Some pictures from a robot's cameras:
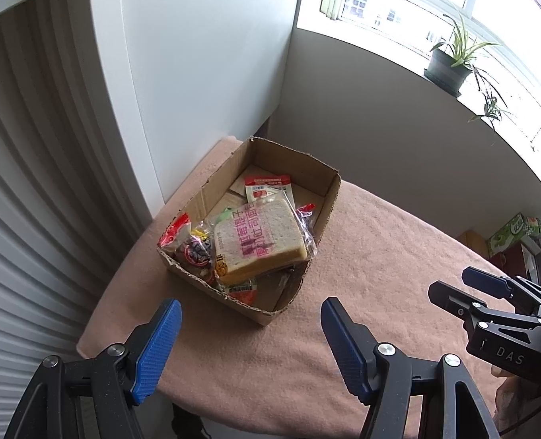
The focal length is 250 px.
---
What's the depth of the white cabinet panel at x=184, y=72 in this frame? approx. 27.4 cm
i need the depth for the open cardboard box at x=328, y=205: approx. 34.9 cm
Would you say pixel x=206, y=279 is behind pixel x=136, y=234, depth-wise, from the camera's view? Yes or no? no
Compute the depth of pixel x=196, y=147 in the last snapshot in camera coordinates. approx. 40.5 cm
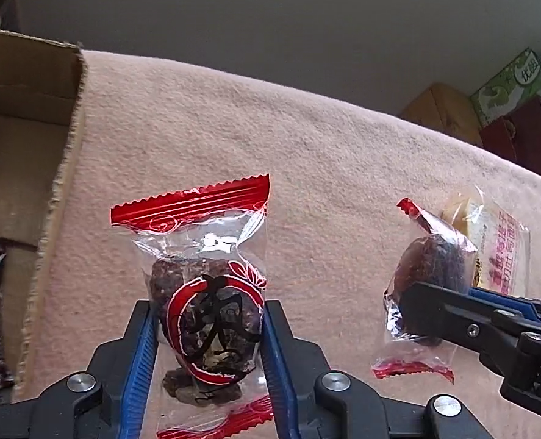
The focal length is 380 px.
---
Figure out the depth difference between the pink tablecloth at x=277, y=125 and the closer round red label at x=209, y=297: approx. 15.5 cm
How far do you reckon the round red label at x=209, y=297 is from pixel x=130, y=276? approx. 9.9 cm
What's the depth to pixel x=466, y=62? approx. 77.7 cm
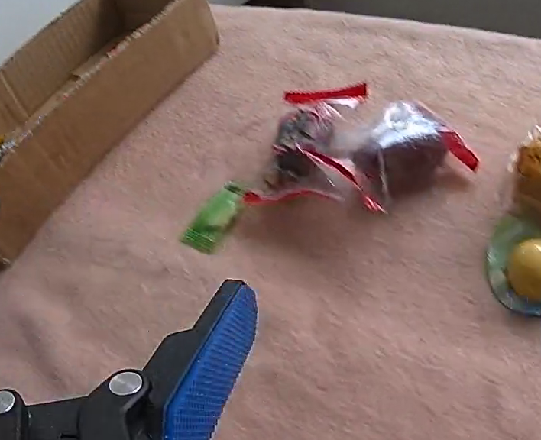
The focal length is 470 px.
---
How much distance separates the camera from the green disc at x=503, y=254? approx. 19.0 cm
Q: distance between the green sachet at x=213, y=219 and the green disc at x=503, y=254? approx. 15.0 cm
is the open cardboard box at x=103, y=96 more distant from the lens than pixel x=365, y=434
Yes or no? yes
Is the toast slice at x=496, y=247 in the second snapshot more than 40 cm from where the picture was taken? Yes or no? no
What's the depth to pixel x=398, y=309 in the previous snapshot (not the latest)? approx. 14.7 cm
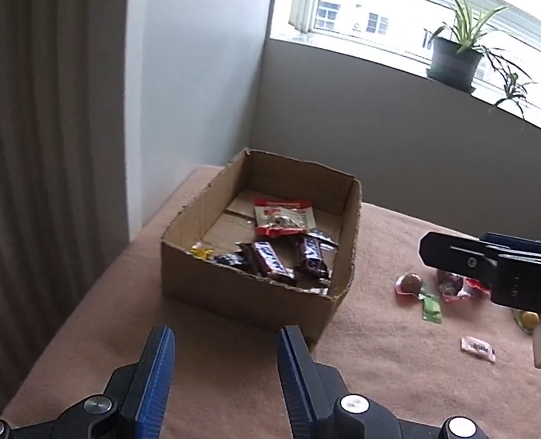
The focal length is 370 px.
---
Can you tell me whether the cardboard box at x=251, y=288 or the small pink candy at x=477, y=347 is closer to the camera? the cardboard box
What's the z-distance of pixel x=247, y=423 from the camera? approx. 23.4 cm
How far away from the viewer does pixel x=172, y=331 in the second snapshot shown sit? approx. 10.0 cm
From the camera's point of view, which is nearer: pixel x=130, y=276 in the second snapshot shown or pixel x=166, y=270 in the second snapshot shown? pixel x=166, y=270 in the second snapshot shown
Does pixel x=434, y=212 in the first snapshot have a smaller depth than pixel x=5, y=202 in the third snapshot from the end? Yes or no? no
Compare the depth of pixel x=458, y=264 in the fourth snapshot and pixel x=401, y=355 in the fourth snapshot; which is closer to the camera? pixel x=458, y=264 in the fourth snapshot
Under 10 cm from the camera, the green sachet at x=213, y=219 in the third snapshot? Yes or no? no
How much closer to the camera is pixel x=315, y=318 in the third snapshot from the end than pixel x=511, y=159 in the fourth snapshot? 61.7 cm
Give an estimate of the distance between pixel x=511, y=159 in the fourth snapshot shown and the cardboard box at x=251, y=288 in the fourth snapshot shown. approx. 90.9 cm
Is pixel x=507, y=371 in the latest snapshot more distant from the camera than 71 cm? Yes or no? no
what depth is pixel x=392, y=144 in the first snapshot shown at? approx. 74.3 cm
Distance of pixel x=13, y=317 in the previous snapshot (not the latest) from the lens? approx. 26.1 cm
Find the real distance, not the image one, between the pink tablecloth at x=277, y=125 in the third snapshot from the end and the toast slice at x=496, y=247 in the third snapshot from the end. approx. 20.1 cm
